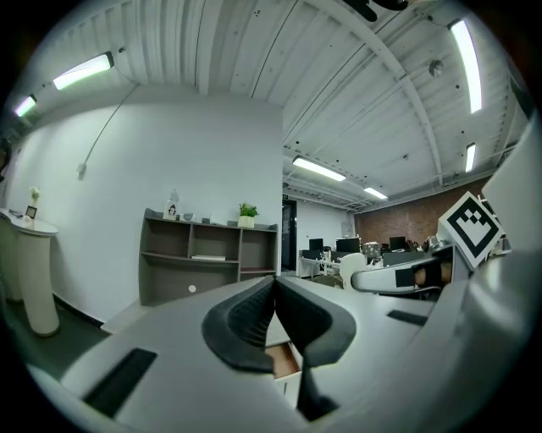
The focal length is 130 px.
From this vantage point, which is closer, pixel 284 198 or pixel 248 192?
pixel 248 192

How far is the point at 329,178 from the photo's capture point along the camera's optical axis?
3.10 m

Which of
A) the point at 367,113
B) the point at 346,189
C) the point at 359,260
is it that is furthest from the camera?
the point at 346,189

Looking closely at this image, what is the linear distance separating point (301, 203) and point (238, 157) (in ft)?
11.92

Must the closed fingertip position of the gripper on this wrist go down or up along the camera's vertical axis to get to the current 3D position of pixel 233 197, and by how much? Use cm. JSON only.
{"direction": "up", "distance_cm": 19.1}

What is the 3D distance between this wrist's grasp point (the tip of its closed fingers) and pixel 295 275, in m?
4.04

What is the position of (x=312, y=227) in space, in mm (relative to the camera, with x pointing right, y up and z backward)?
(1454, -404, -4361)

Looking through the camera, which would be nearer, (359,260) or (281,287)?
(281,287)

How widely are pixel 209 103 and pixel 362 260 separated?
171.5cm

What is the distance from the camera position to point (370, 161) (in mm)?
2250

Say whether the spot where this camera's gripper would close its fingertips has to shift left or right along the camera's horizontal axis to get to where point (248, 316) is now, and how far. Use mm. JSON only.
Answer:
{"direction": "left", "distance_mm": 23}

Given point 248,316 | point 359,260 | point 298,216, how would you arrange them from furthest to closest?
point 298,216, point 359,260, point 248,316

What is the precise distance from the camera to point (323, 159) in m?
2.45

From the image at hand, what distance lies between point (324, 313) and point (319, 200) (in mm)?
4630

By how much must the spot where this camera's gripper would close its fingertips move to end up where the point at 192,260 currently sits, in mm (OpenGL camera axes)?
(-459, -202, -532)

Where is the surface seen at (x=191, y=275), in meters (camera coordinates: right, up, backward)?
(-0.527, -0.395, -0.719)

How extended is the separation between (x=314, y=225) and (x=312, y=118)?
347.4 centimetres

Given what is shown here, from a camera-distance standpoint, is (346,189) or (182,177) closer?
(182,177)

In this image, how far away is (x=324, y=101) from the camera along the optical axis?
1249 mm

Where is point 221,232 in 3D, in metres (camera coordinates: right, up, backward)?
(-0.350, -0.122, -0.853)

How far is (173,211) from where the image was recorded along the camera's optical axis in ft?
2.24

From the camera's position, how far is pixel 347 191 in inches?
146.86

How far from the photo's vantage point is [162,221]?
648 mm

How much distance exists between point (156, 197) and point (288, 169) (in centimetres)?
255.4

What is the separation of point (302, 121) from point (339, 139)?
29.29 inches

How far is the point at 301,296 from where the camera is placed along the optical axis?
0.249ft

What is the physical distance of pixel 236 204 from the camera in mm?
934
